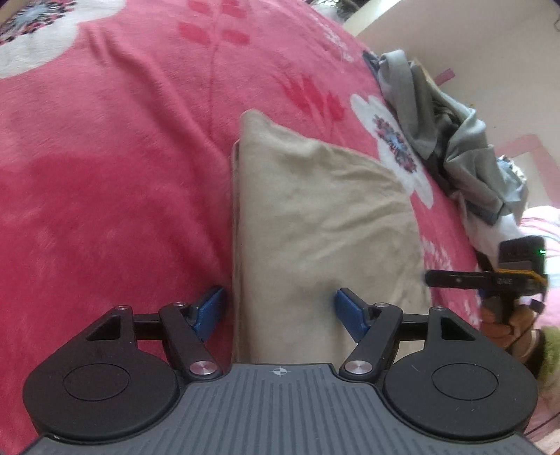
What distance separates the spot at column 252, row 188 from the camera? 13.5 cm
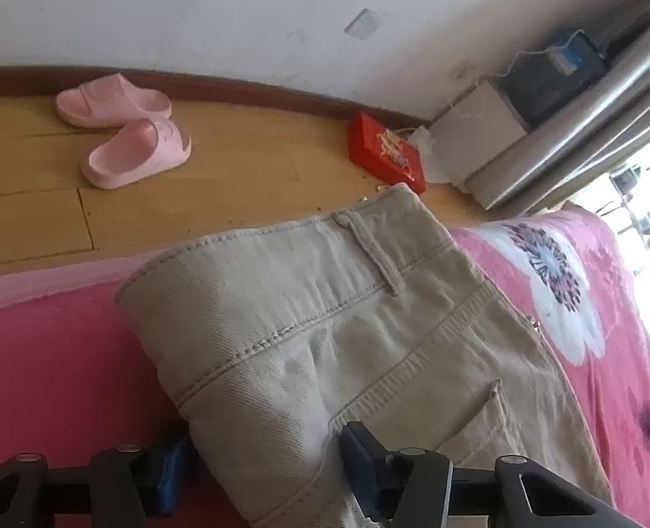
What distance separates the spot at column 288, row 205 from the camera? 101.5 cm
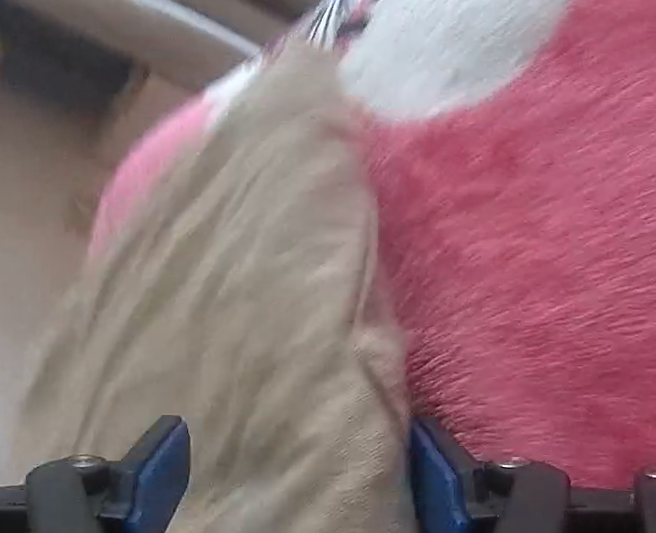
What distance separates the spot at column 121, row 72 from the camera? 110.6 cm
